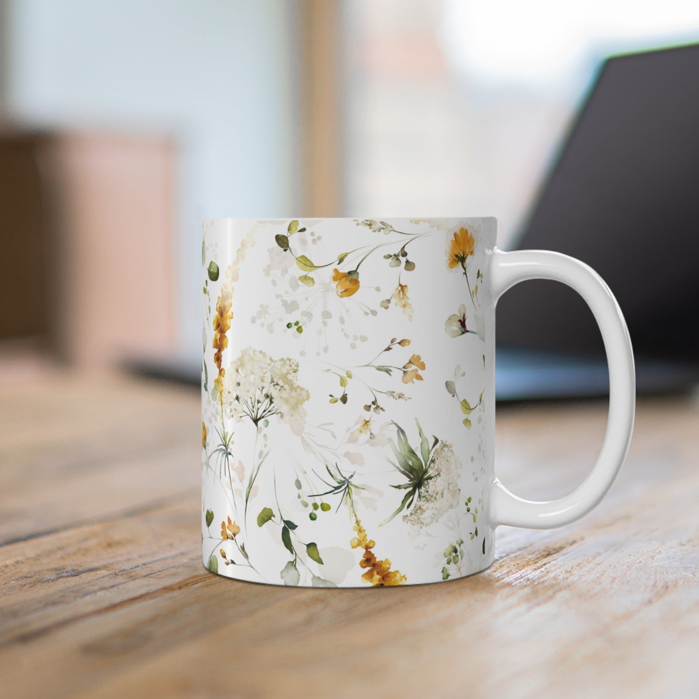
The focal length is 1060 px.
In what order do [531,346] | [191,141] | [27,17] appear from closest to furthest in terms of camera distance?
[531,346] → [27,17] → [191,141]

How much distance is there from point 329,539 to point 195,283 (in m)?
2.66

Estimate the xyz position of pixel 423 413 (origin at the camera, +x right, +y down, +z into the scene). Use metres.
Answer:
(0.03, 0.02, 0.39)

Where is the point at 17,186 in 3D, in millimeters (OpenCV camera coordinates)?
(-621, -306, 1976)

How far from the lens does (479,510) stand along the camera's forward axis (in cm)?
41

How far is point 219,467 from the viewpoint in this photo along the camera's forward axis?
407 mm

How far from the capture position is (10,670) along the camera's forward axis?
317mm

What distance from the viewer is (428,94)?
124 inches

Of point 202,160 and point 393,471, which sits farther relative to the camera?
point 202,160

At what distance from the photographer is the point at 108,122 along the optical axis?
2381 mm

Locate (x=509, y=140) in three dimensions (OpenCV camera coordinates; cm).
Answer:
(46, -60, 303)

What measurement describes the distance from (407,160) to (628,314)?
2.34 m

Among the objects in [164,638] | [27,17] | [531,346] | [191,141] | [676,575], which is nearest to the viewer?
[164,638]

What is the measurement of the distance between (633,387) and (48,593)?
23cm

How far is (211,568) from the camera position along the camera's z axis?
1.35 feet

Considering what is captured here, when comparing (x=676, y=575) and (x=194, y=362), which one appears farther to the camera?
(x=194, y=362)

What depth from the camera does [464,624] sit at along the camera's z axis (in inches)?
14.0

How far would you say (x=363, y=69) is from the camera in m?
3.29

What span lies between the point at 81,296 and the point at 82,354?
112 millimetres

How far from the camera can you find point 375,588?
39 centimetres

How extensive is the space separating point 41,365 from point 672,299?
3.55 ft

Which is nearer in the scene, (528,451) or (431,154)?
(528,451)

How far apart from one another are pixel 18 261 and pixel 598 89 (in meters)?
1.30
